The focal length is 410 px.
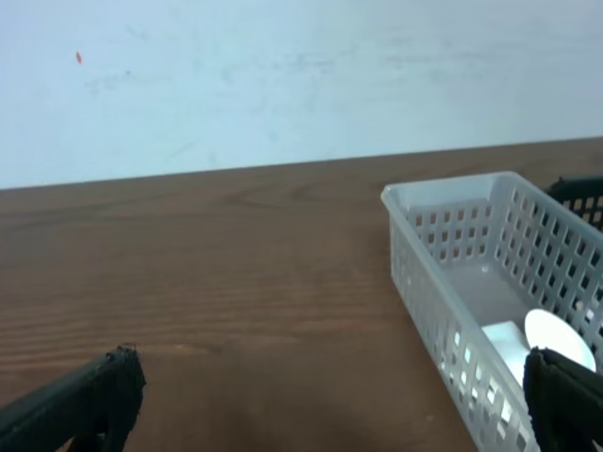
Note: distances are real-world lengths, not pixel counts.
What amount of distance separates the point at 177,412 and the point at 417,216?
0.793ft

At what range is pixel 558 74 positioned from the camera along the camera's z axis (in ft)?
1.88

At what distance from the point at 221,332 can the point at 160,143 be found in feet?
1.11

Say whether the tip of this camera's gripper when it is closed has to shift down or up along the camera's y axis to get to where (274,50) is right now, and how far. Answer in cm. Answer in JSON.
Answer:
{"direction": "up", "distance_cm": 25.7}

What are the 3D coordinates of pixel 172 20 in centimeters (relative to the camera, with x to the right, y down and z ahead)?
(-15.3, -24.6, 49.7)

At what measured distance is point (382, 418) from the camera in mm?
262

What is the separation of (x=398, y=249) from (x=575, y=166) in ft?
1.32

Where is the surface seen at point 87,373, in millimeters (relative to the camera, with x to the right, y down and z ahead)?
(-41, 28, 80)

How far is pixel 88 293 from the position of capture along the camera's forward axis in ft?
1.28

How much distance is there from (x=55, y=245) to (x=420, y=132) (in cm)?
49.8

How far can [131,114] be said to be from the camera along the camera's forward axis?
1.817 feet

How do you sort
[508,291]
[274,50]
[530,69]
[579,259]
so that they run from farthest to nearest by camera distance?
[530,69]
[274,50]
[508,291]
[579,259]

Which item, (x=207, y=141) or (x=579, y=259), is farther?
(x=207, y=141)

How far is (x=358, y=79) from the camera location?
21.75 inches

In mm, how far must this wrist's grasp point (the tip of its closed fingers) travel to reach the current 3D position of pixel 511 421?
137

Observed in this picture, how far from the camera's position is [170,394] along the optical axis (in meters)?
0.29

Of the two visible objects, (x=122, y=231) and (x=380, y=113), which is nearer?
(x=122, y=231)

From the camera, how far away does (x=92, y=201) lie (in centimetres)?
55.3

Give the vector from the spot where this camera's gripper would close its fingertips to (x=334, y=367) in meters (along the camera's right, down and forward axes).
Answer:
(0.019, 0.070, 0.204)

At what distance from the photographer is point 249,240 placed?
1.477ft

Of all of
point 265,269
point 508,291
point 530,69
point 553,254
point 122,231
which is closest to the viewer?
point 553,254

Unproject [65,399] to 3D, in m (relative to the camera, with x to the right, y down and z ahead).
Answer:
(-0.041, 0.030, 0.073)

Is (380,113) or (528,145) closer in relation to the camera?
(380,113)

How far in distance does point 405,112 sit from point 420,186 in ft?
0.93

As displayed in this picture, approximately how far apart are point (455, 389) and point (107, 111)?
1.727 feet

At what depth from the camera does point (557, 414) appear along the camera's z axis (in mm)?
79

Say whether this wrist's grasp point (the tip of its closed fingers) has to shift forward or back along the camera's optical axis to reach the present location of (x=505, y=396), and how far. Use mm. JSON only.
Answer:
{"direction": "forward", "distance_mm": 84}
